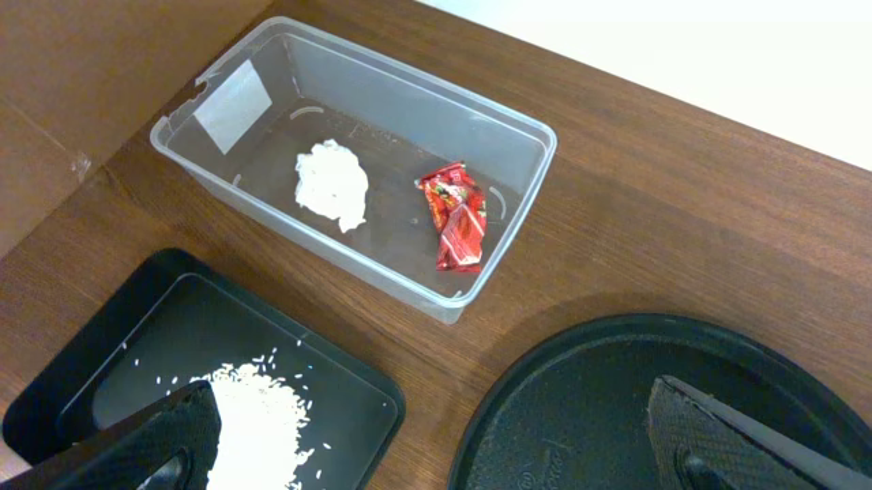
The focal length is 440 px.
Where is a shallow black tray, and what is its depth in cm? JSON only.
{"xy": [123, 327], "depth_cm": 38.9}
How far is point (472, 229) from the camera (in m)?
0.411
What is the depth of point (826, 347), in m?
0.398
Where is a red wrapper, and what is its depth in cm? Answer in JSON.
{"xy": [457, 217], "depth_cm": 41.7}
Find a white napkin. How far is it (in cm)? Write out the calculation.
Location: (334, 184)
Edges: (331, 139), (331, 219)
Span in the image = 219 − 139 = 80 px
Actual span ≈ 7.8 cm
Distance from the camera = focal length × actual span ÷ span in the image = 440 × 7.8 ÷ 80 = 42.9 cm
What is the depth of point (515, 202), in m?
0.455
